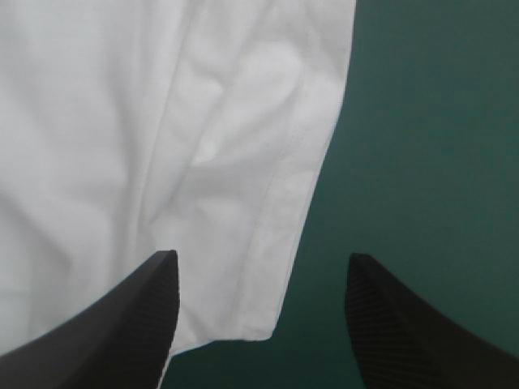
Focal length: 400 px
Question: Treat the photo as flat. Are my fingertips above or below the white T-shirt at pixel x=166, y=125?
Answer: below

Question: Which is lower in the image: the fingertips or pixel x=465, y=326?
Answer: pixel x=465, y=326

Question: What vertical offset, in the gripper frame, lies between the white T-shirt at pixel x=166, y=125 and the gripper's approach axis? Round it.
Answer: up: 3 centimetres

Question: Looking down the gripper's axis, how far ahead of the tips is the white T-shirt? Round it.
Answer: roughly 8 centimetres

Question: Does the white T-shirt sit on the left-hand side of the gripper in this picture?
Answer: yes

